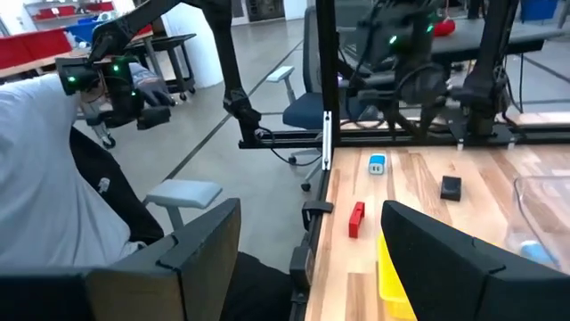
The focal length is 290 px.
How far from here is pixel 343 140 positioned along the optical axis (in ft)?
2.668

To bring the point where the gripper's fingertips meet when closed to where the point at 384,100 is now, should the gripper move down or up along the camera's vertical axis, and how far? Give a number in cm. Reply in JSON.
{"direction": "up", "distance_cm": 12.6}

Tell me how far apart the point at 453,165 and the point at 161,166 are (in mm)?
2673

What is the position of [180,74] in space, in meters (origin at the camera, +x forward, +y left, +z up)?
(4.161, 1.528, 1.274)

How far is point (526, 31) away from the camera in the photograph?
40.98 inches

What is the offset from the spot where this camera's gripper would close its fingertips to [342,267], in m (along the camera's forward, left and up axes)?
(0.360, -0.082, -0.152)

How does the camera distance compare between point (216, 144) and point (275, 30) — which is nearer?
point (216, 144)

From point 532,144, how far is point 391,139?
324 millimetres

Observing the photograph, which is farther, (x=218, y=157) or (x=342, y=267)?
(x=218, y=157)

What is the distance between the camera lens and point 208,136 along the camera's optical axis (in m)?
3.234

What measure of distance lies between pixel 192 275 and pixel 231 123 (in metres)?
3.514

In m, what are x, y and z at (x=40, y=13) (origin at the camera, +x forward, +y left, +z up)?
(4.243, 3.639, 2.204)

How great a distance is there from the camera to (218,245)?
0.263ft

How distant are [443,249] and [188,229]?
0.066m

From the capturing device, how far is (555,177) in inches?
22.77

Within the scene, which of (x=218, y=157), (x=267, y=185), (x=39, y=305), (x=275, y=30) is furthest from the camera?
(x=275, y=30)

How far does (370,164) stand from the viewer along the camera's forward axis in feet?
2.211

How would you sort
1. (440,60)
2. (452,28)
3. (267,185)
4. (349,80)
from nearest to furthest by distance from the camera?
(349,80) → (440,60) → (452,28) → (267,185)

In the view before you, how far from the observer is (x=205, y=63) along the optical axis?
461.5 cm

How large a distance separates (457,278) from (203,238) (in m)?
0.061

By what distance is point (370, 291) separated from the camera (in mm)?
427

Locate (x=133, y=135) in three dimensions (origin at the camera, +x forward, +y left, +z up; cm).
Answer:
(359.0, 191.1, 33.2)

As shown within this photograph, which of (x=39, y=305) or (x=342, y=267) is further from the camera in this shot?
(x=342, y=267)

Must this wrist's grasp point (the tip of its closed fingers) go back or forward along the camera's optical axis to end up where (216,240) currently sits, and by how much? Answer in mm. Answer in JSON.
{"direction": "back", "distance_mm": 31}

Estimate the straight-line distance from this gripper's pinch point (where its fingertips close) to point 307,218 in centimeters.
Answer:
50.7

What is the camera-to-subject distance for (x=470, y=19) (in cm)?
135.0

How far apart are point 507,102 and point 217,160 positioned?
2412 millimetres
